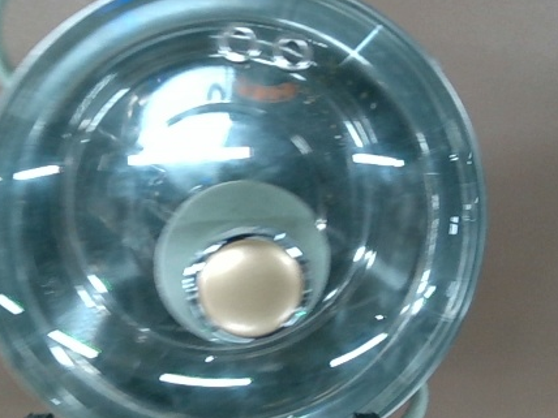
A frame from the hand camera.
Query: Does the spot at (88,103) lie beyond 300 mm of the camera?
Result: No.
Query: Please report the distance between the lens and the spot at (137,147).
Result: Its depth is about 291 mm.
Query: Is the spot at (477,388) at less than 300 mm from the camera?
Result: No.
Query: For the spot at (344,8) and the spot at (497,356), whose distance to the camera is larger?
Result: Looks like the spot at (497,356).
